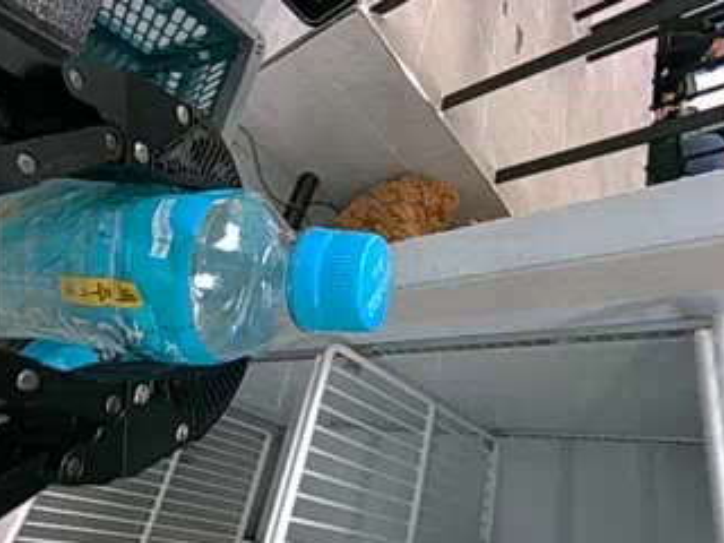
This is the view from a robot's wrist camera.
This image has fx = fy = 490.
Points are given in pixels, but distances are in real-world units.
Between pixel 191,349 and pixel 231,46, the distance is 31.1 cm.
Between pixel 410,313 and pixel 191,349, the one that lies farther from the camera is pixel 410,313.
In camera coordinates, pixel 333,93 has a depth of 117.4 cm.
From where the picture was taken, pixel 87,234 is about 15.1 cm away.
The estimated depth of pixel 664,247 from the camera is 22.4 cm.
Between pixel 231,46 and pixel 691,431, the nearer to the camera turns out to be pixel 231,46.
The actual distance between pixel 691,431 and pixel 333,93 is close to 100.1 cm.
